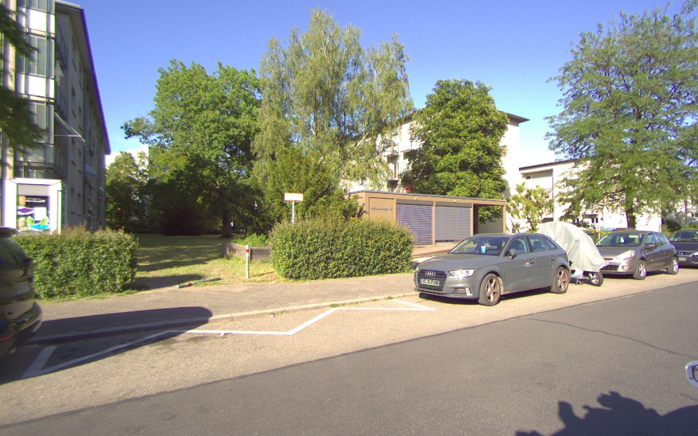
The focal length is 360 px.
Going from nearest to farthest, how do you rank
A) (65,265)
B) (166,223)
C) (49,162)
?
1. (65,265)
2. (49,162)
3. (166,223)

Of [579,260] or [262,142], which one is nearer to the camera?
[579,260]

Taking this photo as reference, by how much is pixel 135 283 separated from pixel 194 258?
484 centimetres

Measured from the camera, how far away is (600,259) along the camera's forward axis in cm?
965

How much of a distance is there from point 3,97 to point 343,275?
10613 millimetres

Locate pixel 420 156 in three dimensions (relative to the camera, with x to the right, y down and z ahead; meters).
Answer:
(5.67, -4.67, 28.54)

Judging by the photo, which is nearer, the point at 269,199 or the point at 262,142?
the point at 269,199

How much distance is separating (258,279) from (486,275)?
5.68 metres

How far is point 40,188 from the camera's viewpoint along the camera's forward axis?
870cm

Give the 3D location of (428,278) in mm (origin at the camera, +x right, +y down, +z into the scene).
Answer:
(1619, 1181, 7362)

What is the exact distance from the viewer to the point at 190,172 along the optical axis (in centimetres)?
3199

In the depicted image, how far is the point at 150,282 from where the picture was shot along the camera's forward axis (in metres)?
8.91

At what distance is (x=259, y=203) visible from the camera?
57.2ft

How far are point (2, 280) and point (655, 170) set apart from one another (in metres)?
32.9

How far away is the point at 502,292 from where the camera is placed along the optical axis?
27.3 ft

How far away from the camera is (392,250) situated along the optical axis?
38.6 feet

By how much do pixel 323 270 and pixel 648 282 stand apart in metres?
8.85

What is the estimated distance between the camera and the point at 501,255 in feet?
24.7

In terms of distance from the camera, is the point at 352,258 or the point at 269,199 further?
the point at 269,199

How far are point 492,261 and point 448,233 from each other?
13607 mm

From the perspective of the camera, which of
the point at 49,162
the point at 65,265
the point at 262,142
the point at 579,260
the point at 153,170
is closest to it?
the point at 65,265

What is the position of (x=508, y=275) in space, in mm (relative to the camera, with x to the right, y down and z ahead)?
(3337, 1155, 7519)

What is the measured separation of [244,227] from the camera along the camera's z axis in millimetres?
18015
